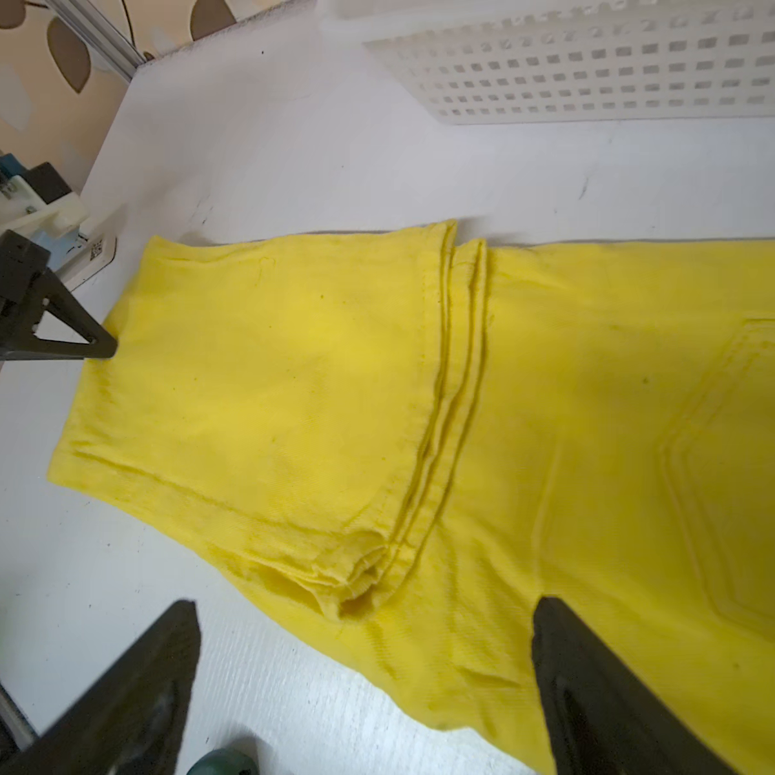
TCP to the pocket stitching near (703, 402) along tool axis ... 0.104 m
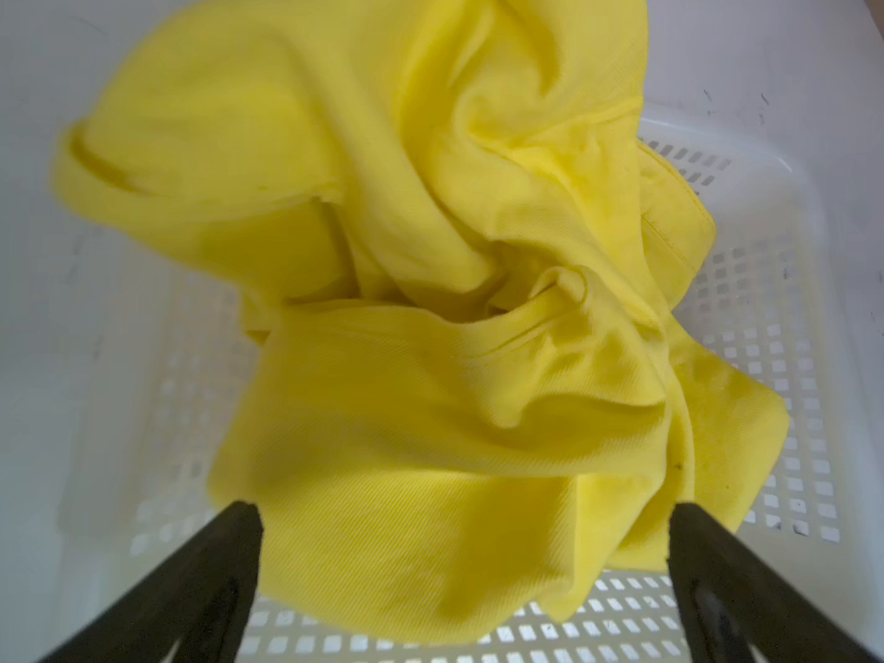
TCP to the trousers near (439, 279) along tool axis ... 0.108 m
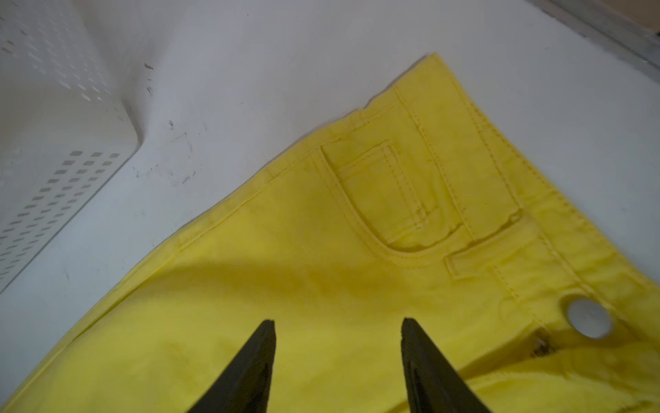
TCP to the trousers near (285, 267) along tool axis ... 0.075 m
